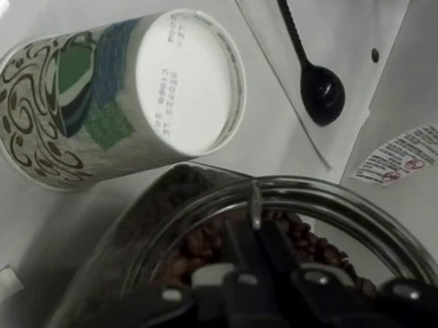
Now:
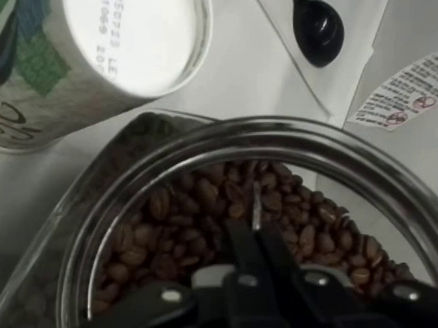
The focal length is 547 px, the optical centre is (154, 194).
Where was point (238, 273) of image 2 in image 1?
on the gripper
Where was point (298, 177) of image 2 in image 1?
[306, 225]
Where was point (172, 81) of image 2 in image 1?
[212, 143]
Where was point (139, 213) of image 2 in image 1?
[178, 249]
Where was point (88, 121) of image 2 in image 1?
[136, 170]
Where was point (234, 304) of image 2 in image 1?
on the gripper
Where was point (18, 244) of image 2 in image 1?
[59, 272]
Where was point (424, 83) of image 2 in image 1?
[414, 148]
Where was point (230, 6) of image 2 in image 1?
[247, 71]
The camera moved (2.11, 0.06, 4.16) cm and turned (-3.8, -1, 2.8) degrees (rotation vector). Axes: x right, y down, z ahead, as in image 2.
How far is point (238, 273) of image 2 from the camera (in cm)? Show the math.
Same point in image 1: it moves with the camera, so can't triangulate
Depth by eye ≈ 13.1 cm
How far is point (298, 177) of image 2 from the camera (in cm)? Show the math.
Same point in image 1: (306, 225)
Lens distortion: small
Without the rotation = (306, 225) rotated by (3.8, 1, -2.8) degrees = (317, 181)
Disparity in x = 317 − 298 = 19 px
Pixels from centre = 317 − 154 = 163 px
Depth = (focal length × move right − pixels from centre × move ahead) / disparity = (547 × 2.11 − 163 × 4.16) / 19 = (1154.17 − 678.08) / 19 = 476.09 / 19 = 25.1 cm
